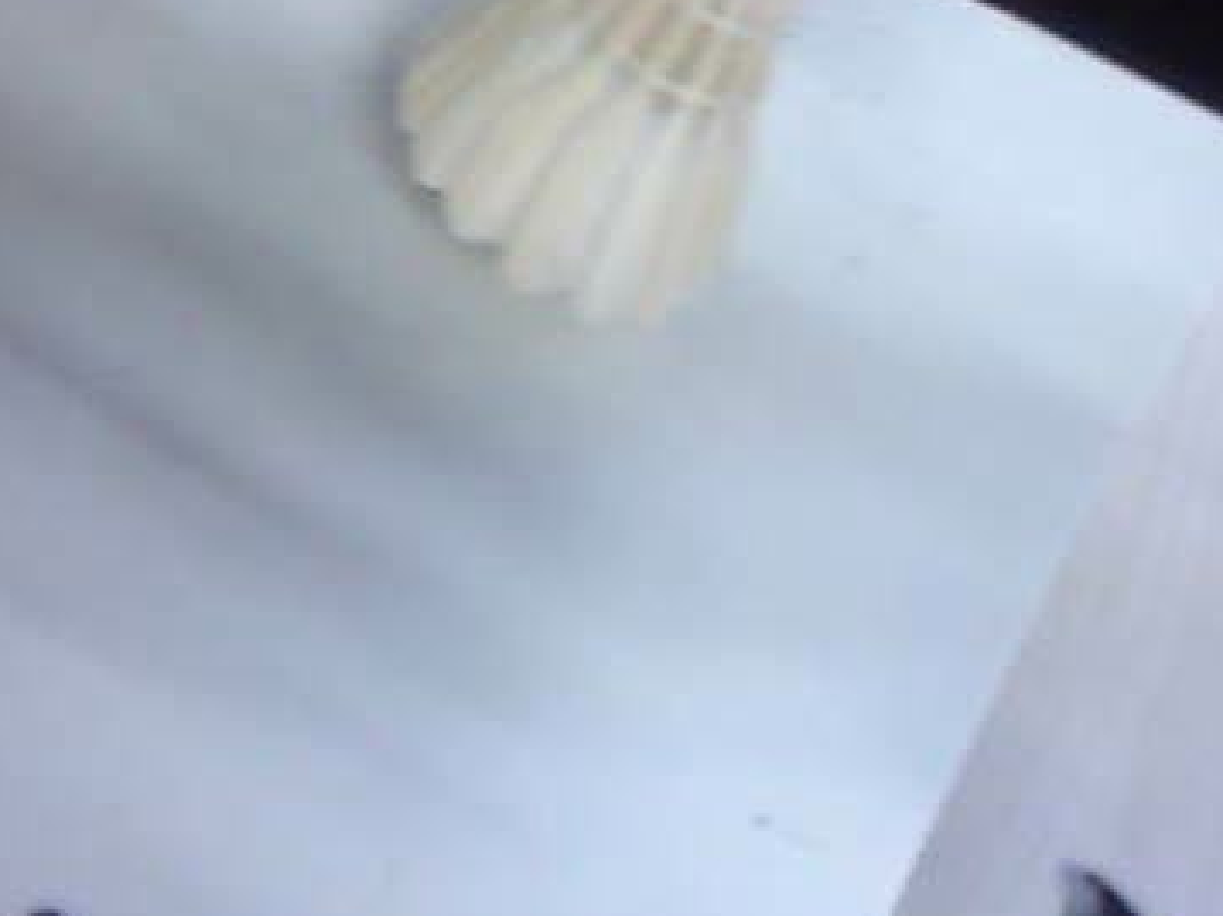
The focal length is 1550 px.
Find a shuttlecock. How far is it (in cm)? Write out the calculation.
Position in the image: (575, 107)
Edge pixels: (482, 0), (742, 194)
Apparent size = √((742 − 482)² + (194 − 0)²) = 324 px
True size ≈ 5.6 cm
Depth = focal length × true size / apparent size = 1550 × 5.6 / 324 = 26.8 cm
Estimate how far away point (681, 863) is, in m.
0.230
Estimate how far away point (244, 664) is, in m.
0.223
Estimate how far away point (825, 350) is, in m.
0.292
